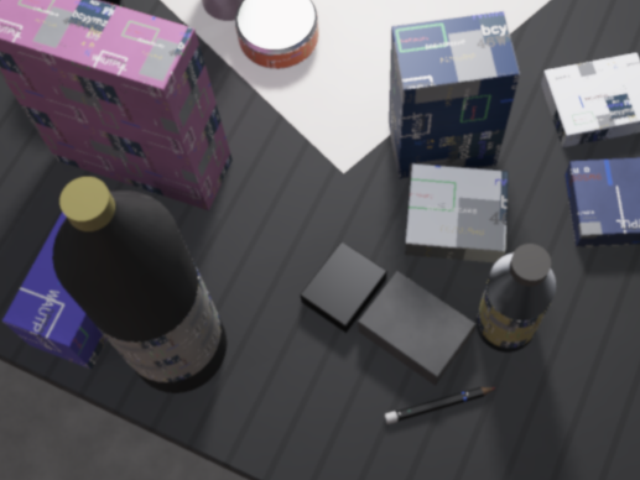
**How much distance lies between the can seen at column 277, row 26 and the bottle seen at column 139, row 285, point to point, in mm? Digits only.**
416

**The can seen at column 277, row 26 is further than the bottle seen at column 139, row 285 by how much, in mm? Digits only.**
327

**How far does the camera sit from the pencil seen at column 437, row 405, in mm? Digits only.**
826

